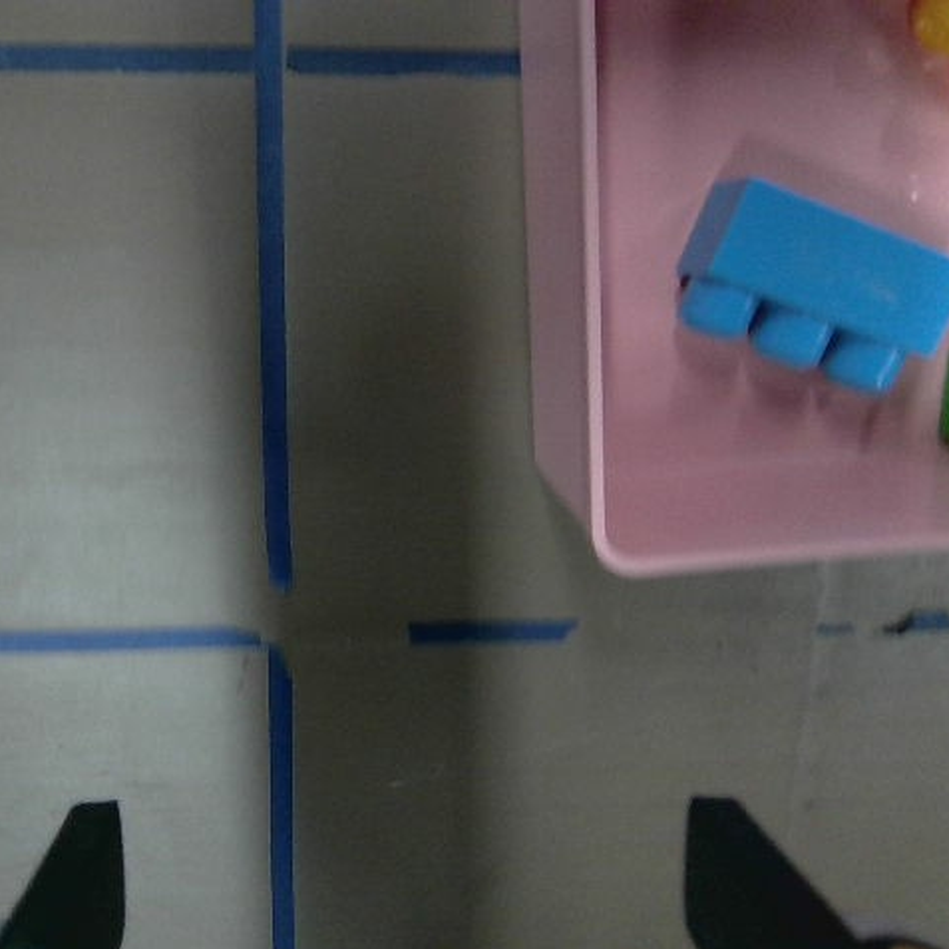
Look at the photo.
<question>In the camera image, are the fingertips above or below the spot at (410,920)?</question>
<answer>In the camera image, the fingertips are above the spot at (410,920).</answer>
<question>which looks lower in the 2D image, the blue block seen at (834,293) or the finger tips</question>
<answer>In the 2D image, the finger tips appear lower than the blue block seen at (834,293).</answer>
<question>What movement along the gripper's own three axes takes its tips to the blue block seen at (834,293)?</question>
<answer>6.5 inches right, 4.2 inches up and 7.0 inches forward in the hand's frame.</answer>
